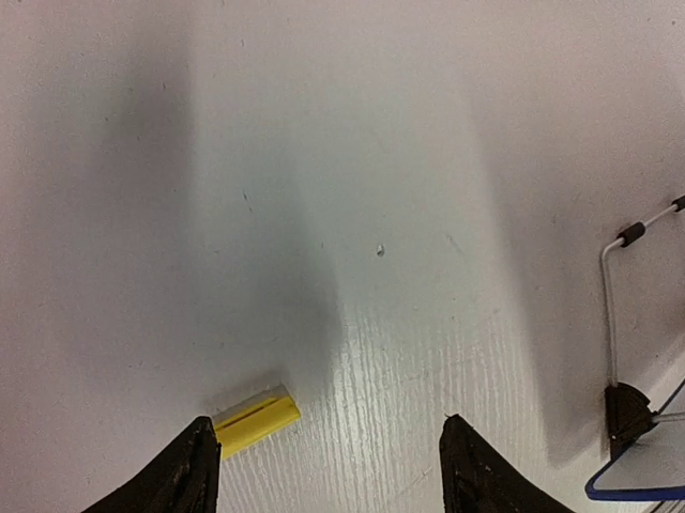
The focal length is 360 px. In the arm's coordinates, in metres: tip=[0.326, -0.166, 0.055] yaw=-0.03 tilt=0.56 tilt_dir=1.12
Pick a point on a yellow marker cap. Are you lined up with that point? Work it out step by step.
Yellow marker cap: at (255, 419)
Going straight down, the gripper lands at: (301, 378)
Offset right in the image ≈ -0.021 m
Offset up in the image ≈ -0.017 m
Image right, in the arm's axes = (cos(yaw), sin(yaw)) = (cos(-0.03), sin(-0.03)) = (1.000, -0.030)
Image up, in the arm's axes = (-sin(yaw), cos(yaw)) = (0.030, 1.000)
Move = offset right × image right + offset up × image up = -0.021 × (1.000, -0.030) + (-0.017) × (0.030, 1.000) = (-0.022, -0.016) m
Goal = tip + move = (0.326, -0.166) + (-0.022, -0.016) = (0.304, -0.182) m
Distance to move = √((-0.022)² + (-0.016)²) = 0.027 m
Lined up (within 0.02 m)? 0.027 ≥ 0.02, so no
